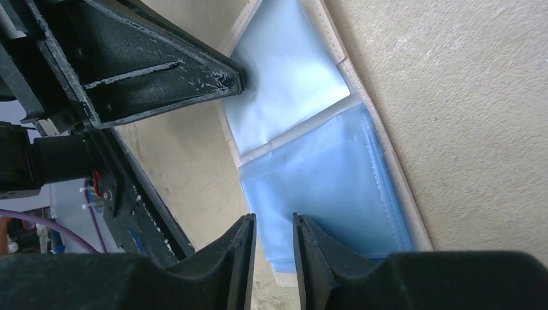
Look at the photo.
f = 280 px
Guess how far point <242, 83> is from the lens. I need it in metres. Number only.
0.165
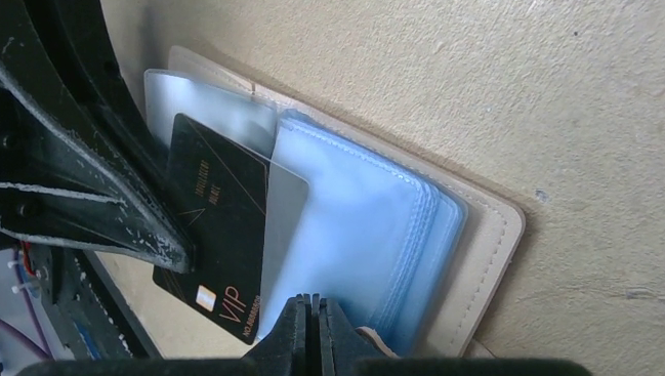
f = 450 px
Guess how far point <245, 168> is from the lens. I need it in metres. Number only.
0.154
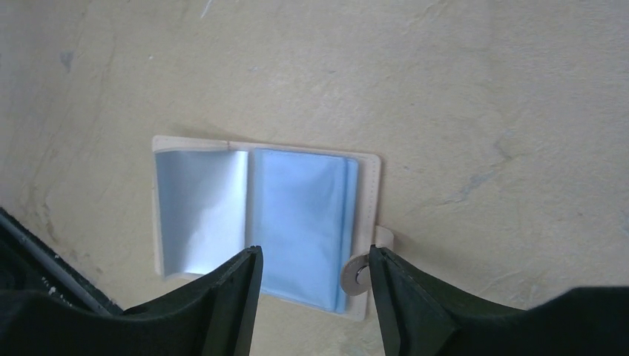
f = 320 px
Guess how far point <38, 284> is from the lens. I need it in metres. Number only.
0.323
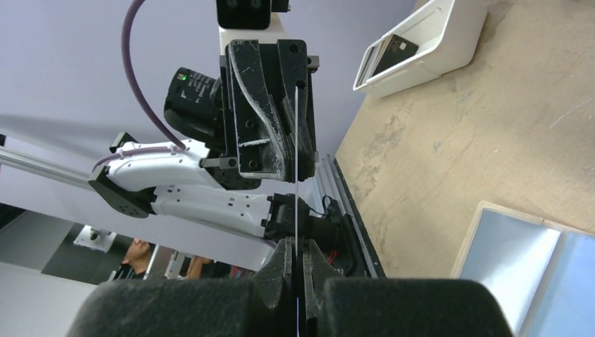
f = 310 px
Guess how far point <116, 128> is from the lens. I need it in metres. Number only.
0.763
